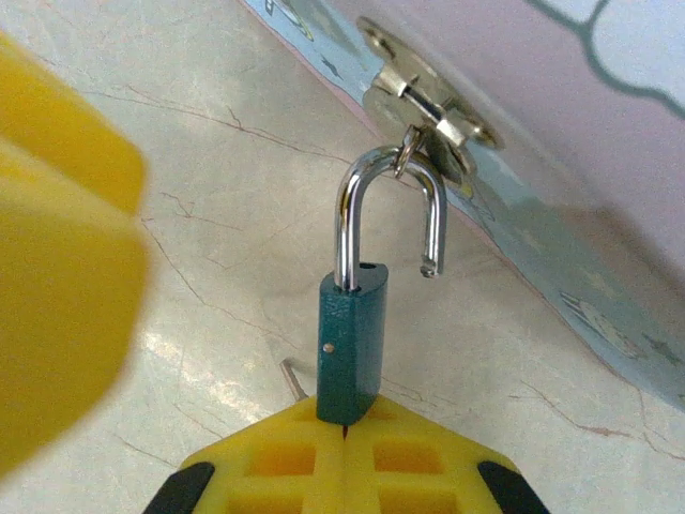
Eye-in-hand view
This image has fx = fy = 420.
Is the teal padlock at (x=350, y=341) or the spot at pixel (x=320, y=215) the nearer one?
The nearer one is the teal padlock at (x=350, y=341).
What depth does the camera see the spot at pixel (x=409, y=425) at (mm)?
Somewhere near 75 mm.
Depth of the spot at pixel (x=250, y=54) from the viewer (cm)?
11.8 cm, roughly.
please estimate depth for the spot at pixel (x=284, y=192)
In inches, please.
4.6 in or so.
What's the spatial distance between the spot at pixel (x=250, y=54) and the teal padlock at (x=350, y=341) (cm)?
The distance is about 9.0 cm.
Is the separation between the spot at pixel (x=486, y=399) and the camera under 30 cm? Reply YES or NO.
YES.
